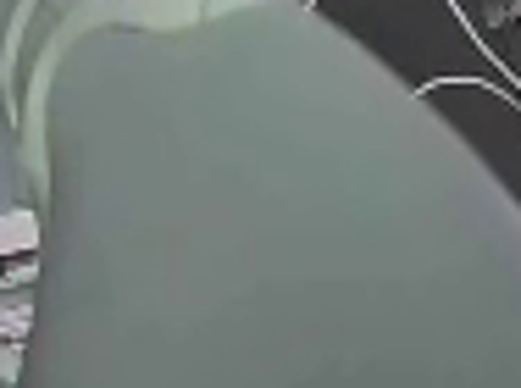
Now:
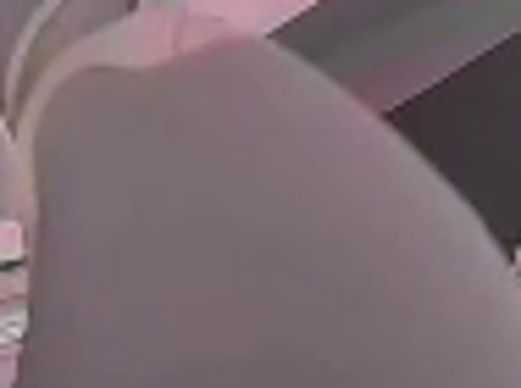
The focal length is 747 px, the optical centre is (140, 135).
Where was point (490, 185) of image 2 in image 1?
hidden
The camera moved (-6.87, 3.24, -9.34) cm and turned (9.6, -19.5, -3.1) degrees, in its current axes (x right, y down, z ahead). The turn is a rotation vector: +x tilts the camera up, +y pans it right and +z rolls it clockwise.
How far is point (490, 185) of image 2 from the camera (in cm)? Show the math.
Match in image 1: hidden, so can't triangulate
Depth ≈ 71.3 cm
